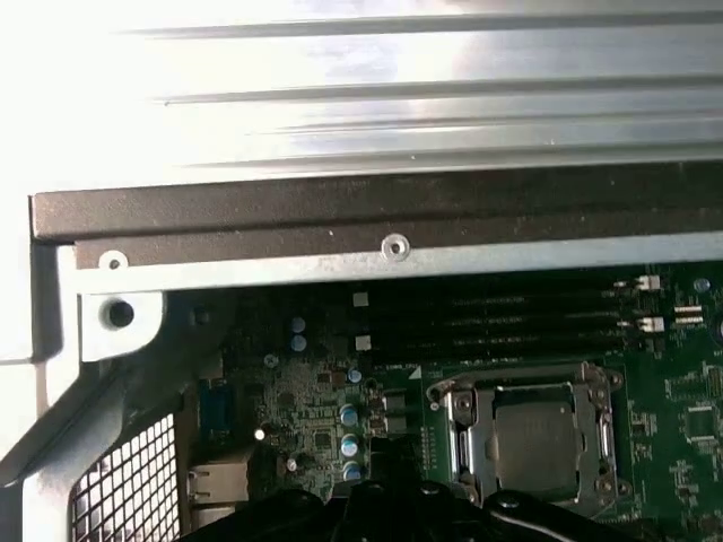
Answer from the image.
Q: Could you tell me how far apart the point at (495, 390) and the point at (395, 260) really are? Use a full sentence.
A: The point at (495, 390) and the point at (395, 260) are 0.167 m apart.
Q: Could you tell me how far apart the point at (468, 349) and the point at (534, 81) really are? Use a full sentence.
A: The point at (468, 349) and the point at (534, 81) are 0.166 m apart.
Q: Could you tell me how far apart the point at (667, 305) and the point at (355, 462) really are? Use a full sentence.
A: The point at (667, 305) and the point at (355, 462) are 0.182 m apart.
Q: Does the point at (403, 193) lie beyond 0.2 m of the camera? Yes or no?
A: no
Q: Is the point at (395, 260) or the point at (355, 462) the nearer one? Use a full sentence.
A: Of the point at (395, 260) and the point at (355, 462), the lower depth value goes to the point at (395, 260).
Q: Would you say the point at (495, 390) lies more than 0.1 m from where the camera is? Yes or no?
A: yes
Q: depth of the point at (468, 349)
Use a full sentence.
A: The camera sees the point at (468, 349) at a depth of 0.227 m.
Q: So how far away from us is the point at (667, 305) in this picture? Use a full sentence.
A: The point at (667, 305) sits 0.234 m from the camera.
